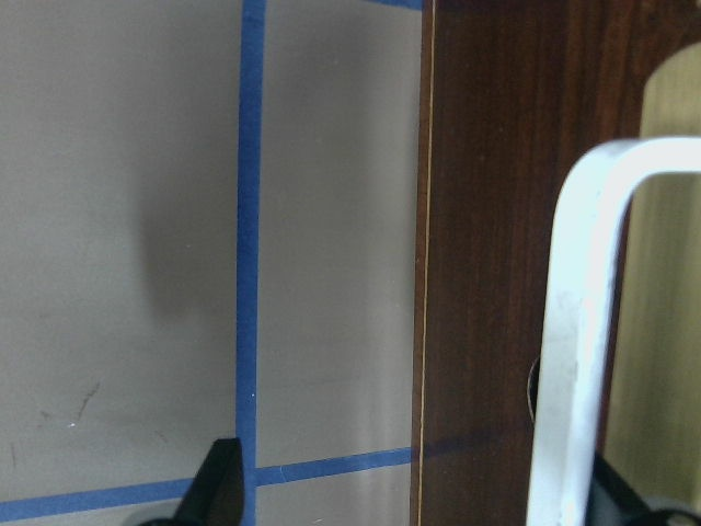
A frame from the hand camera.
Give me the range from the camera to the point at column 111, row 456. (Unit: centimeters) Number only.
23.6
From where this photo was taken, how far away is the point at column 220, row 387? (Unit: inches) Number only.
9.7
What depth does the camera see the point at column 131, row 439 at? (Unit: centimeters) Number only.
23.7
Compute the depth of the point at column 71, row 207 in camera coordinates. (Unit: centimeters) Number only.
21.2
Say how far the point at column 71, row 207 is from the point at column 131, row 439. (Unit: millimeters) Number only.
110
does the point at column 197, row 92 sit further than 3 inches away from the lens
yes
